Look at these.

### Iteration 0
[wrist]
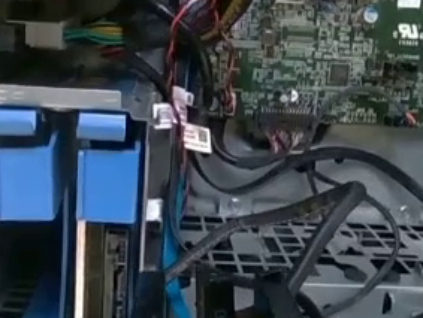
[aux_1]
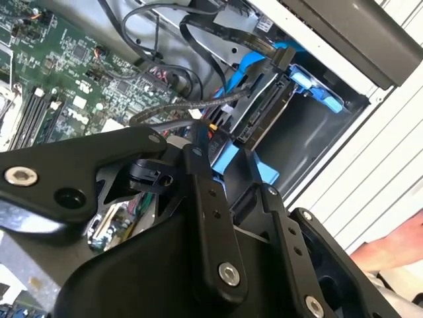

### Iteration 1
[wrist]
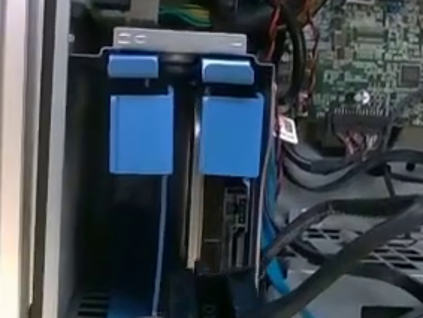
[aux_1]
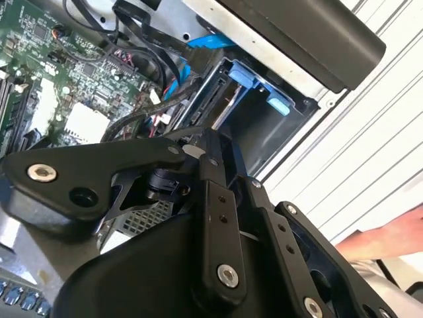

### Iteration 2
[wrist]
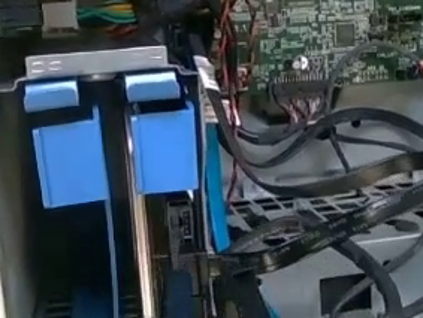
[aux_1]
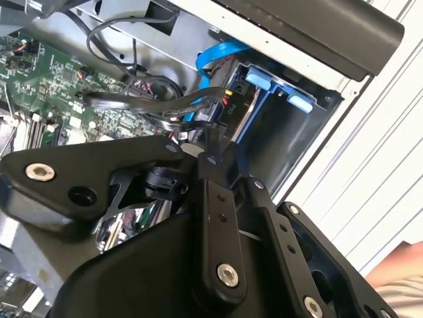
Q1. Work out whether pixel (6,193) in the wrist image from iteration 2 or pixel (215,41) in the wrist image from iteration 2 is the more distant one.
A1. Pixel (215,41) in the wrist image from iteration 2

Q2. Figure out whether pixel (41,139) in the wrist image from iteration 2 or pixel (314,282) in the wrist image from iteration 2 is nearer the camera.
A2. Pixel (41,139) in the wrist image from iteration 2

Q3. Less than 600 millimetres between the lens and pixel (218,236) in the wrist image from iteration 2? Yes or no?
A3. Yes

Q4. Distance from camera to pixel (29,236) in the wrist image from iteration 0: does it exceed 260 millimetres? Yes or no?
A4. Yes

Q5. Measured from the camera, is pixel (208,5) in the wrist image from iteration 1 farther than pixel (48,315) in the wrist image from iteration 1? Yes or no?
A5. Yes

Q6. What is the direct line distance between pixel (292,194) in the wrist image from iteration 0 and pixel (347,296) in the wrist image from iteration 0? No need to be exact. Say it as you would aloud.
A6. Ninety-one millimetres

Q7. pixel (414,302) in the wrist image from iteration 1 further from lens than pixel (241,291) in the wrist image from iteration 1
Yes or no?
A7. Yes

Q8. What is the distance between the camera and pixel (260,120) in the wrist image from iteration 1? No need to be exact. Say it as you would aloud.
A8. One hundred ninety-seven millimetres

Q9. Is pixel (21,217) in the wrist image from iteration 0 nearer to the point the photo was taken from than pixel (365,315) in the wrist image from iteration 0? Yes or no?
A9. Yes

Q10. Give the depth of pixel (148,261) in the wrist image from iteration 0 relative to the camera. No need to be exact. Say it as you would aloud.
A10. Two hundred fifty millimetres

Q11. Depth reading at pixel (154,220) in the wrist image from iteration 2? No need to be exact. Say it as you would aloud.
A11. One hundred ninety-eight millimetres

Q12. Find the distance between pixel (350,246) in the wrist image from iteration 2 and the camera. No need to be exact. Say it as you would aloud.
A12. Two hundred sixty-seven millimetres

